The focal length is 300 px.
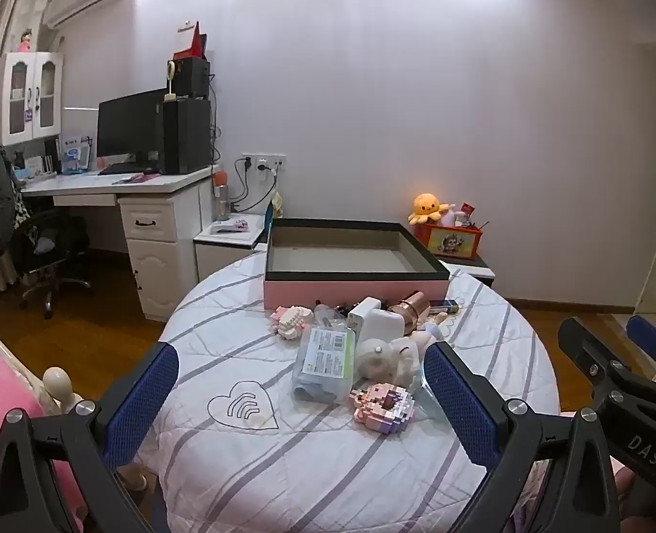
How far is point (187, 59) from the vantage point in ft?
3.342

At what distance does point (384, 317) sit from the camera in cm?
34.2

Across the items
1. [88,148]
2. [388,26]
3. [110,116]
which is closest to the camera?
[388,26]

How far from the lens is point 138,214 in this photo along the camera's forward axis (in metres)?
1.085

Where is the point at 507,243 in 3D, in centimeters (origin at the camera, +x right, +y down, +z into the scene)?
(112.9, -13.6, 161.6)

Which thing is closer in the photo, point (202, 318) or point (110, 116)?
point (202, 318)

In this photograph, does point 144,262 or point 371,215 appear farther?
point 371,215

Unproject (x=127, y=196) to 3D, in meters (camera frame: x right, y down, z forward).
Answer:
(-0.866, -0.304, 1.051)

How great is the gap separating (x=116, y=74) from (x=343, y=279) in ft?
6.725

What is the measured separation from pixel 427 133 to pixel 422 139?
0.045 m

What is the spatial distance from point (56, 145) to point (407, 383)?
2637 millimetres

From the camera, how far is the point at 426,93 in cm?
129.8

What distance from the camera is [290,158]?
149.1cm

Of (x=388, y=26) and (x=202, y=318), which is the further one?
(x=388, y=26)

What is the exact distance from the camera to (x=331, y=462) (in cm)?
21.3

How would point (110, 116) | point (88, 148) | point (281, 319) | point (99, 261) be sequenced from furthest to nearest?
1. point (99, 261)
2. point (88, 148)
3. point (110, 116)
4. point (281, 319)

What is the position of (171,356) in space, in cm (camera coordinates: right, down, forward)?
(-5.7, 3.4, 9.4)

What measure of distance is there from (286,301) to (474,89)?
1.571m

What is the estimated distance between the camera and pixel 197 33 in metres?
0.994

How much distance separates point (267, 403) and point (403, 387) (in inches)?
5.64

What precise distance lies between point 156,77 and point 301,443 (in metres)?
1.933

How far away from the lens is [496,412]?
0.220 feet

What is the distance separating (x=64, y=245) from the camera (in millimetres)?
1217
